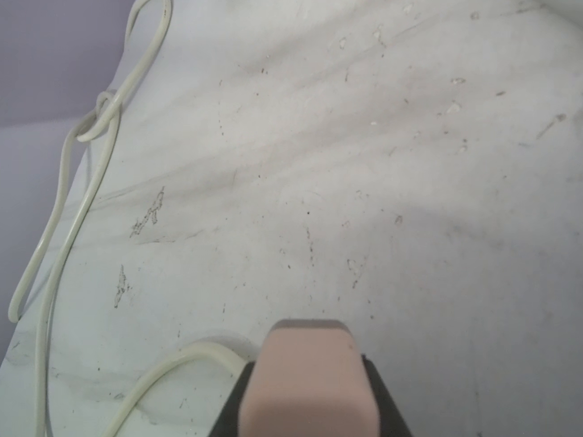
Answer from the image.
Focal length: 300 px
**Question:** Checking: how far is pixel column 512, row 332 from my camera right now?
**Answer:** The camera is 3.6 inches from pixel column 512, row 332.

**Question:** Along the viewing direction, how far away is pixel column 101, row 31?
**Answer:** Its depth is about 14.3 inches.

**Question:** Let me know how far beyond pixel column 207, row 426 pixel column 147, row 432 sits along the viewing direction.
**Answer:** My estimate is 1.0 inches.

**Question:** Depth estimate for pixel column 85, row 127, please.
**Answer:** Roughly 13.7 inches from the viewpoint.

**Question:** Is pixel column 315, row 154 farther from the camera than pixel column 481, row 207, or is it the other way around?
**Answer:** I'd go with pixel column 315, row 154.

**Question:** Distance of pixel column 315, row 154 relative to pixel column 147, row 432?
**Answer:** Estimated: 6.9 inches.

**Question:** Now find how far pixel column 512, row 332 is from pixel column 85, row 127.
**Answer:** Just about 16.4 inches.

